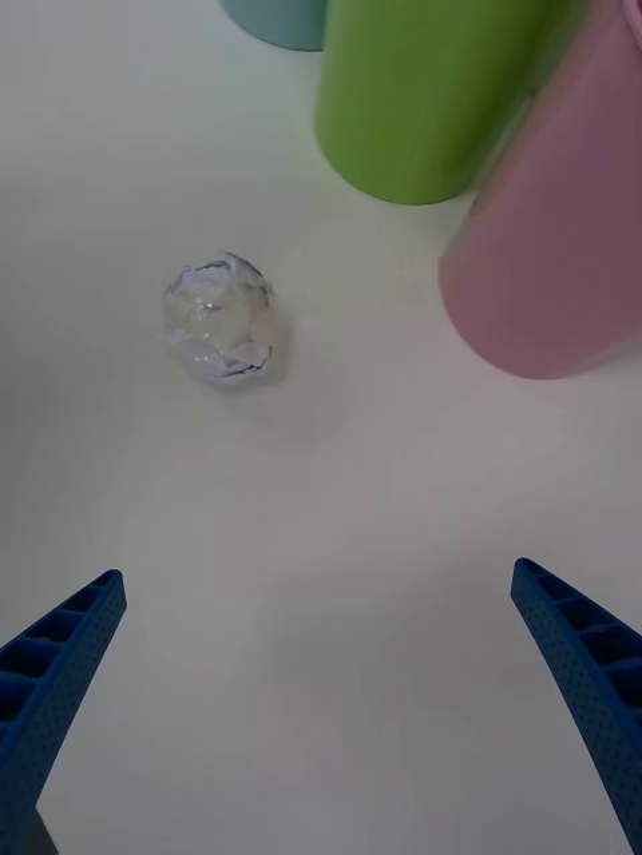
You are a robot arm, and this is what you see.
Prompt: Suppose the image is mirrored so that its top and bottom trade places. Is the trash then on the right or left side?
A. left
B. right
Response: A

Prompt: Pushing the trash rightward: does that bring it nearer the image centre?
A. no
B. yes
Response: B

